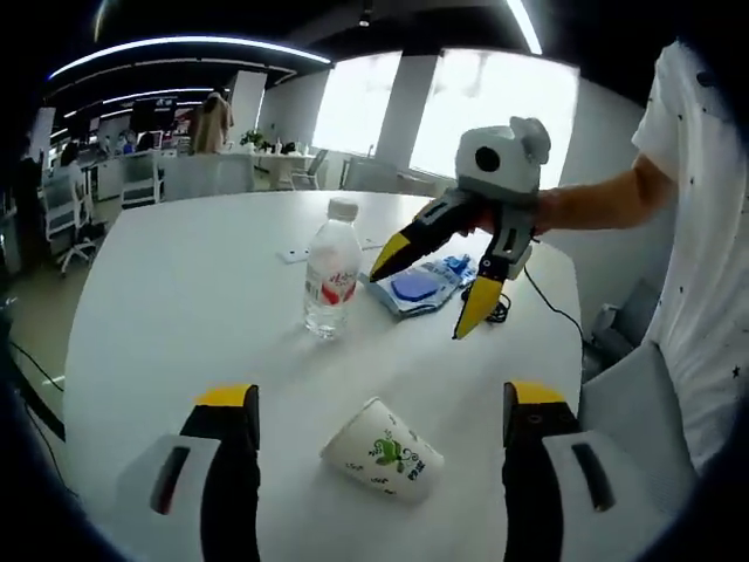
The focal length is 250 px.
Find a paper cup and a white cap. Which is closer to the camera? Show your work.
Paper cup: pixel (376, 447), depth ≈ 14.7 cm
White cap: pixel (342, 210), depth ≈ 23.8 cm
Comparison: 14.7 < 23.8
Closer: paper cup
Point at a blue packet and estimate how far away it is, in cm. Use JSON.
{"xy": [417, 292], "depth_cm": 45.5}
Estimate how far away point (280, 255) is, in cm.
47.5
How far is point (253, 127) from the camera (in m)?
4.316
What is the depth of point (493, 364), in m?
0.337
